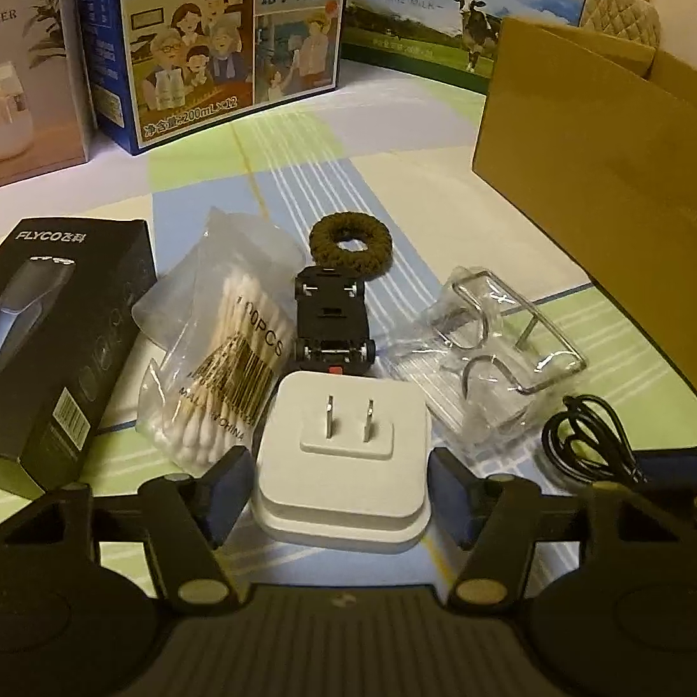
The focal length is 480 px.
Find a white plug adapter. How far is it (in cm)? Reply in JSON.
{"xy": [343, 453], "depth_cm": 15.5}
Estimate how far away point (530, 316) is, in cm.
21.4
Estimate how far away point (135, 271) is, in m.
0.201
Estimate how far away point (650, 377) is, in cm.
22.3
